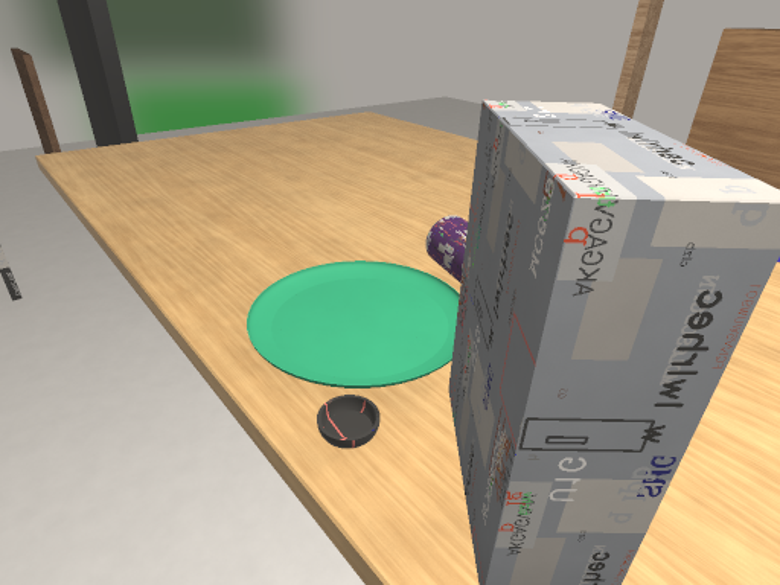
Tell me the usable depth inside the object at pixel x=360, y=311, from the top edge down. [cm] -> 1.2 centimeters
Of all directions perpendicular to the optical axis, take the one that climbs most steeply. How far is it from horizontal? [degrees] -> 59 deg
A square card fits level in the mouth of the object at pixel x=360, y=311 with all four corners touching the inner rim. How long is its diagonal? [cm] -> 23.4 centimeters
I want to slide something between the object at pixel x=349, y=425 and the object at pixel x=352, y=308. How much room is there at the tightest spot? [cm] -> 1.1 centimeters
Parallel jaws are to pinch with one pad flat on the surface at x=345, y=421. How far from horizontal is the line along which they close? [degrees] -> 90 deg
